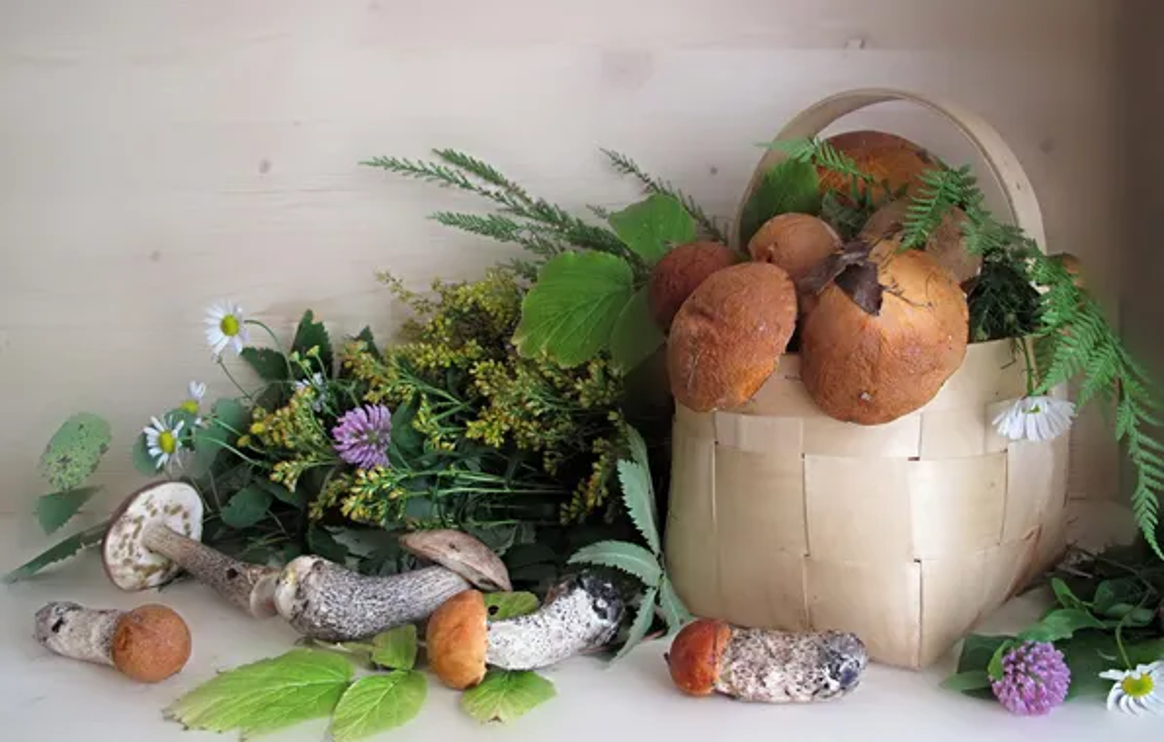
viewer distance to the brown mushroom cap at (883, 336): 72.1 centimetres
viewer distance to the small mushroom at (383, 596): 81.2 centimetres
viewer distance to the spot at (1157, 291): 94.9 centimetres
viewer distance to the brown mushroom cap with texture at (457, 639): 75.6 centimetres
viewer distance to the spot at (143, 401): 107.0 centimetres
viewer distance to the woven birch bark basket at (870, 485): 76.1 centimetres
